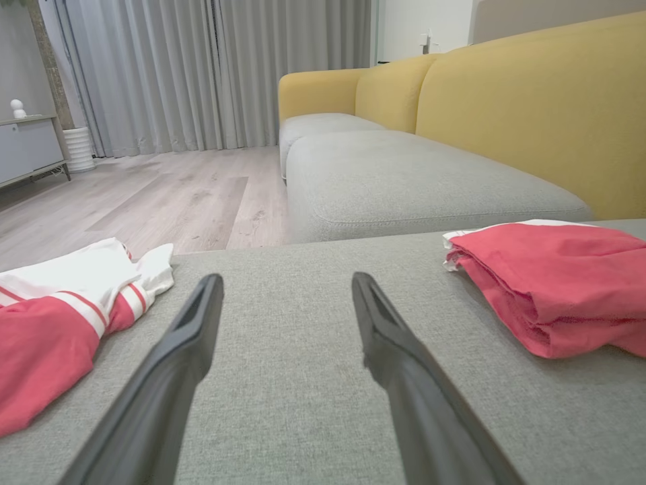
The surface at (99, 347) and the surface at (625, 113) are 0.897 m apart.
Between the surface at (487, 362) and the surface at (625, 113), the one closer to the camera is the surface at (487, 362).
In this image, the surface at (99, 347) is behind the surface at (49, 321) by roughly 0.030 m.
From the lens, the surface at (253, 162) is about 2.735 m away.
Of the surface at (640, 455) and the surface at (310, 323), nearest the camera position is the surface at (640, 455).
